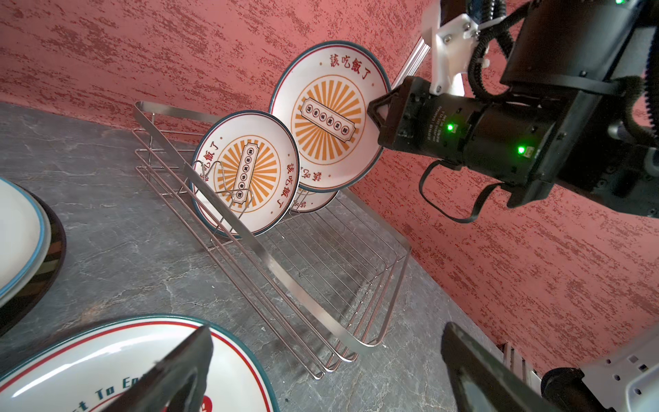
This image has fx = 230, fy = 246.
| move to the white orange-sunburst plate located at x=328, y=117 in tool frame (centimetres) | right: 0.7, up: 4.0, forward: 31.1 |
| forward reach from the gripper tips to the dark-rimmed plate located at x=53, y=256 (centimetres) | 10.3 |
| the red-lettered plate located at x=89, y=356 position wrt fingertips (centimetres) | left: 17.4, down: 8.2, forward: 4.6 |
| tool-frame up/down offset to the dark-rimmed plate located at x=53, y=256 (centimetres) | down: 4.1 |
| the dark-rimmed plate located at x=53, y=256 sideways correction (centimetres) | left: 23.7 |
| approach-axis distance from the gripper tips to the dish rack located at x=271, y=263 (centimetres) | 11.4 |
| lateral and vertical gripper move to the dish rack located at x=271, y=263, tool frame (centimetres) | left: 5.1, down: 5.9 |
